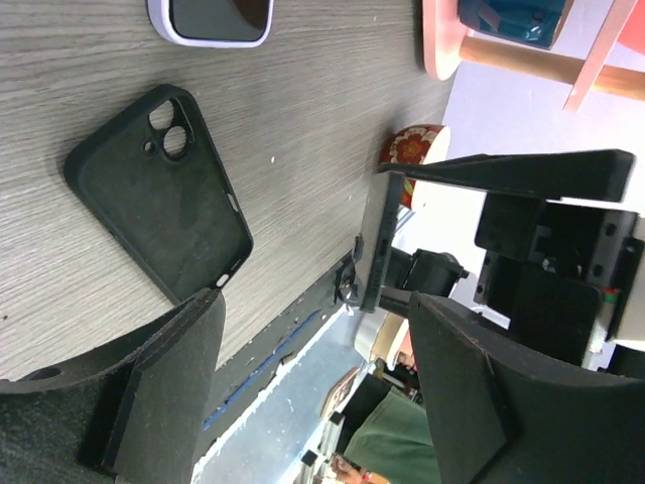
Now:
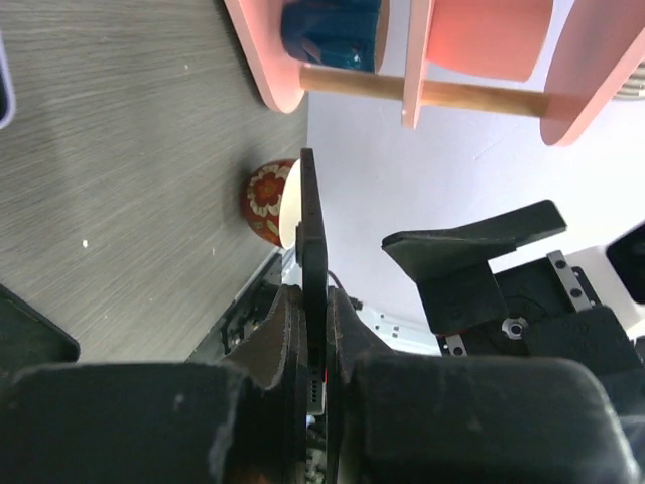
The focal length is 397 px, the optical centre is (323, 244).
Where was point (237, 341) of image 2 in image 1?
[347, 286]
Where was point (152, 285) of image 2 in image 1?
[303, 212]
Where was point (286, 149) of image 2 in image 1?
[426, 117]
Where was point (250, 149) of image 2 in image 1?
[399, 110]
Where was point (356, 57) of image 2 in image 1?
[535, 29]
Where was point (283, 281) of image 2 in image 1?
[392, 246]
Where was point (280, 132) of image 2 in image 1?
[426, 99]
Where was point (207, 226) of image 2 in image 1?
[351, 172]
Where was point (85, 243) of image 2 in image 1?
[272, 159]
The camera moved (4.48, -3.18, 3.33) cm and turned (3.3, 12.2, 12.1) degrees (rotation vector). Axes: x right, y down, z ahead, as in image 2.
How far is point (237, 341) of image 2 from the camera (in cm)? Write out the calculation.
In image 1: (347, 286)
Lens distortion: small
Corrected for the turn = (347, 286) rotated by (-3.3, -12.2, -12.1) degrees = (273, 313)
Parallax in x = 273 - 237 = 36 px
Pixels from centre = 273 - 323 = -50 px
Depth = (focal length * move right - pixels from centre * move ahead) / parallax = (397 * 4.48 - (-50) * 3.33) / 36 = (1778.56 - (-166.5)) / 36 = 1945.06 / 36 = 54.0 cm
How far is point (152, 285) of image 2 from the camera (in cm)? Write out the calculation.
In image 1: (303, 212)
Lens distortion: small
Corrected for the turn = (303, 212) rotated by (-3.3, -12.2, -12.1) degrees = (213, 248)
Parallax in x = 213 - 152 = 61 px
Pixels from centre = 213 - 323 = -110 px
Depth = (focal length * move right - pixels from centre * move ahead) / parallax = (397 * 4.48 - (-110) * 3.33) / 61 = (1778.56 - (-366.3)) / 61 = 2144.86 / 61 = 35.2 cm
